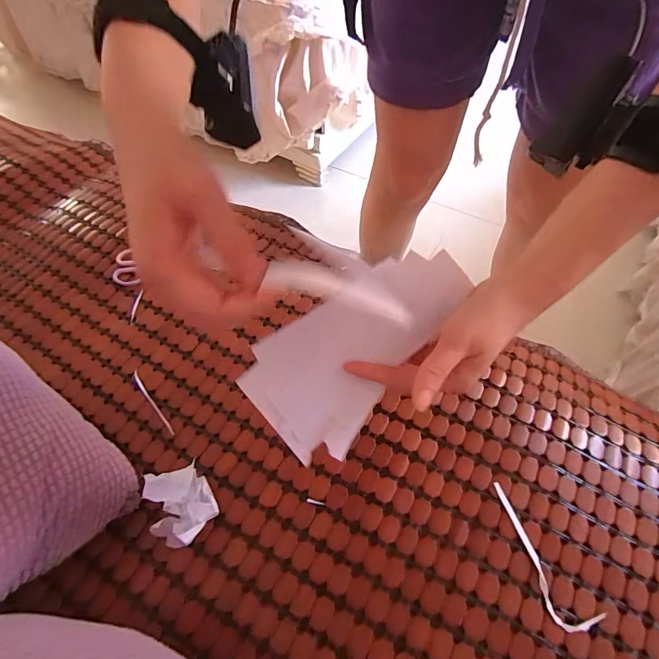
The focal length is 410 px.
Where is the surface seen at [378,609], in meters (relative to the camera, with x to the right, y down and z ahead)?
(0.040, 0.232, 0.336)

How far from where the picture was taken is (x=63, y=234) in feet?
1.933

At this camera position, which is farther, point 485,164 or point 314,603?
point 485,164

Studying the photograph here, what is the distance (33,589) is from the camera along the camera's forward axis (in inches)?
13.94

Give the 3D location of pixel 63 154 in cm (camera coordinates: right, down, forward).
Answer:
(-46.0, -30.3, 70.0)

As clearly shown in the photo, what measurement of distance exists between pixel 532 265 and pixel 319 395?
0.535 feet

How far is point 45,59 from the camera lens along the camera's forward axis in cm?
144.8

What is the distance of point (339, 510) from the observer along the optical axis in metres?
0.379

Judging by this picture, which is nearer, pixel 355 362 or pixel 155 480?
pixel 355 362

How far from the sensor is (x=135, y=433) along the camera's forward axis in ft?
1.399

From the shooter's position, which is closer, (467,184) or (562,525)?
(562,525)

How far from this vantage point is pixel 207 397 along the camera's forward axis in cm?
44.4

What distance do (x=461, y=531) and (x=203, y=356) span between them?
0.324 m

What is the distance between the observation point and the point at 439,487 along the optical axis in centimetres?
38.9

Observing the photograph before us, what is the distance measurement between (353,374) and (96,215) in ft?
1.707

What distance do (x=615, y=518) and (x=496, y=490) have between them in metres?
0.107

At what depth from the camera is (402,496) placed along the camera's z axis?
1.267ft

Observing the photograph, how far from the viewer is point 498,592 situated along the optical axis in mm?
340

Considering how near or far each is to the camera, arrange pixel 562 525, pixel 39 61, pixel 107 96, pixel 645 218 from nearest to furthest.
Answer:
pixel 107 96 → pixel 645 218 → pixel 562 525 → pixel 39 61

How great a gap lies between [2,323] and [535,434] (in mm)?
629

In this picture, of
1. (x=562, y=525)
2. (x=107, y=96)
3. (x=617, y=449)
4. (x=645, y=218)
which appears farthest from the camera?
(x=617, y=449)

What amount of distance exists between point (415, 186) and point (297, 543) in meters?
0.448

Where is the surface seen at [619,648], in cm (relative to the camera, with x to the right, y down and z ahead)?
(22.8, 25.1, 31.9)
